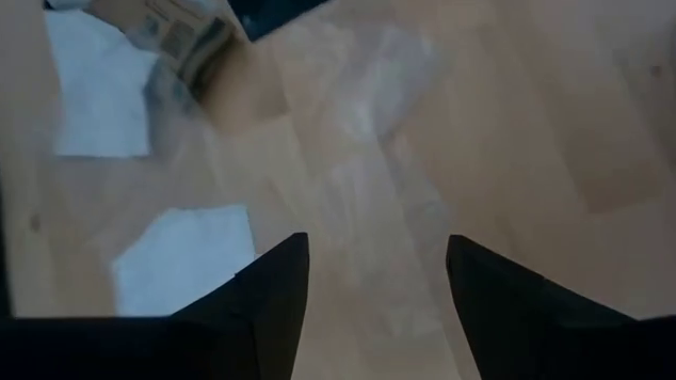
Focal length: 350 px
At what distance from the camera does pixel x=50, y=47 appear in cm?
That's 24.0 centimeters.
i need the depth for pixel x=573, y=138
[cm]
Roughly 17.8 centimeters.
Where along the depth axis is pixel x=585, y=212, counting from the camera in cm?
I'd say 17.2 centimeters.
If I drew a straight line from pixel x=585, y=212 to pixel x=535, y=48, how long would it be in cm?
Roughly 9.2 centimeters.
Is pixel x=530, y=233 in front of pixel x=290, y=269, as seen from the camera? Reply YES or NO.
NO.
